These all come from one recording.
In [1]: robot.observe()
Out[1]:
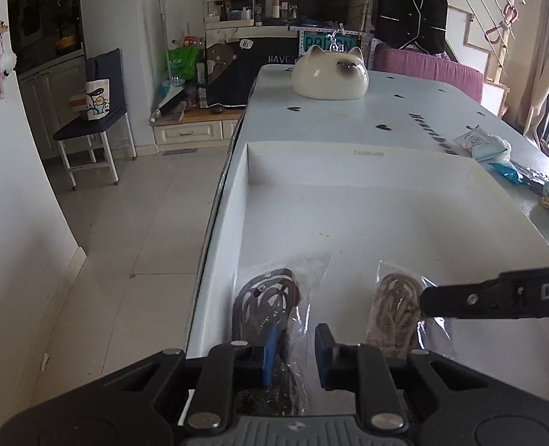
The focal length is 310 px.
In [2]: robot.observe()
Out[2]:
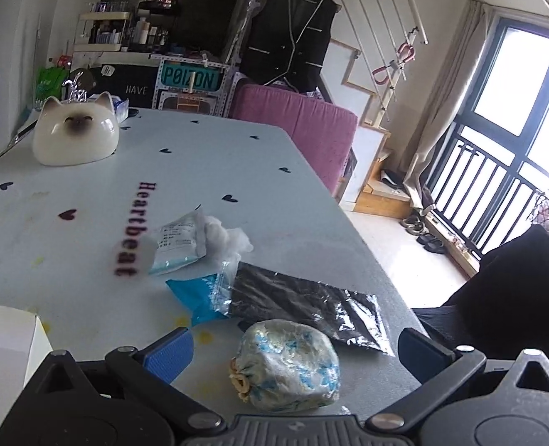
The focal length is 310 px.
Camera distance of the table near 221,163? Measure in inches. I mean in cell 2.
Maybe 23.8 inches.

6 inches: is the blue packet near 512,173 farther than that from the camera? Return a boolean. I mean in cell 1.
true

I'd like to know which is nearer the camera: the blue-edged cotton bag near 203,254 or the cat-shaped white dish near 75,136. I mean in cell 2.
Pretty sure it's the blue-edged cotton bag.

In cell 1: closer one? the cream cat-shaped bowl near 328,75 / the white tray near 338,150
The white tray is closest.

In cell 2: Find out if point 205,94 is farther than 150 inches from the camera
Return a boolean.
false

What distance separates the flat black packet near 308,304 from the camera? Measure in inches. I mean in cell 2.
It's about 12.7 inches away.

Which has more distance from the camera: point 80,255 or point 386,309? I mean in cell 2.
Looks like point 386,309.

